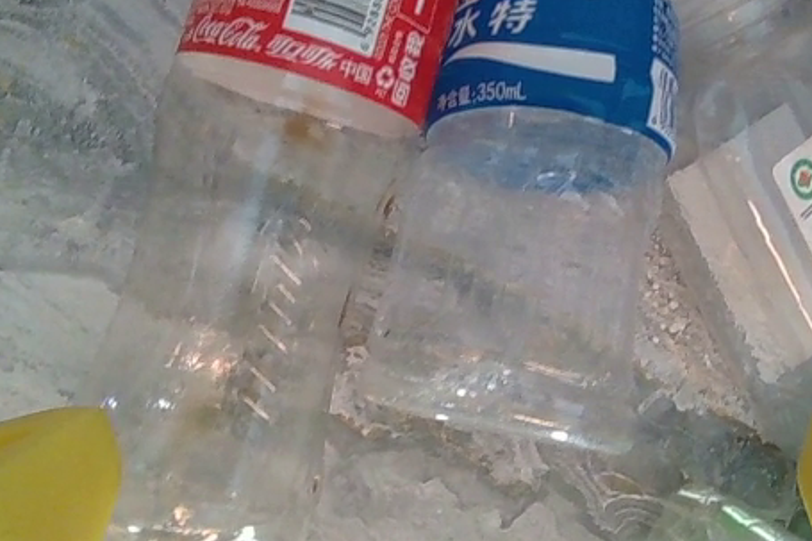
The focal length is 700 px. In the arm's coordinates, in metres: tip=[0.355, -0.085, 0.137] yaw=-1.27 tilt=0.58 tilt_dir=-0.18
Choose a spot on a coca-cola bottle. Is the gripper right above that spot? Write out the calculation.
Coca-cola bottle: pixel (290, 166)
Going straight down, the gripper lands at: (368, 355)
Gap right in the image ≈ -0.016 m
Gap up in the image ≈ 0.048 m
Image right, in the arm's axes = (cos(yaw), sin(yaw)) = (cos(-1.27), sin(-1.27)) = (0.296, -0.955)
Image up, in the arm's axes = (-sin(yaw), cos(yaw)) = (0.955, 0.296)
Move = gap right · image right + gap up · image up = -0.016 · (0.296, -0.955) + 0.048 · (0.955, 0.296) = (0.041, 0.029) m
Target = tip + move = (0.355, -0.085) + (0.041, 0.029) = (0.396, -0.056) m
Length of the move = √(0.041² + 0.029²) = 0.050 m
Lined up (within 0.02 m)? 0.050 ≥ 0.02, so no
